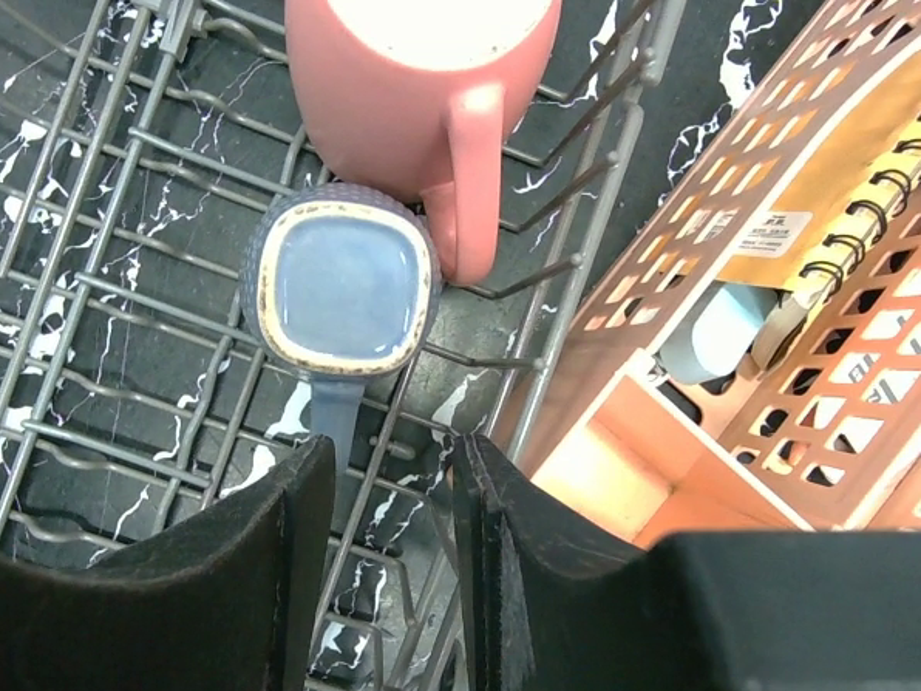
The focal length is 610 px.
Prompt: Is the dish rack at x=61, y=292 closer to the left or right edge of the photo?
Response: left

Prompt: Would cropping away the right half of the photo leave the part of the dish rack at x=61, y=292 in it?
Response: yes

